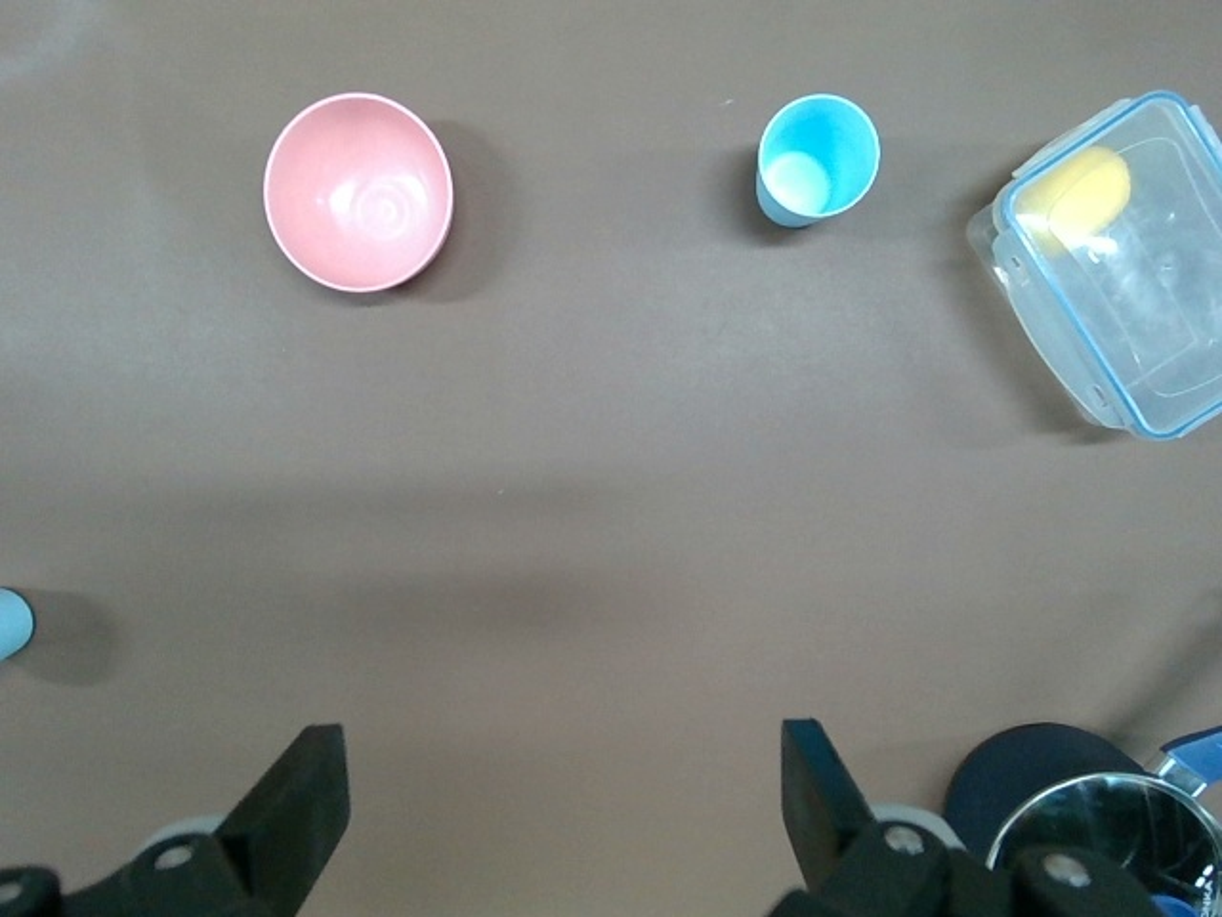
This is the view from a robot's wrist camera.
Determine the physical width of the cup at (x=821, y=151). Reply in plain English. It's about 8.3 centimeters across.
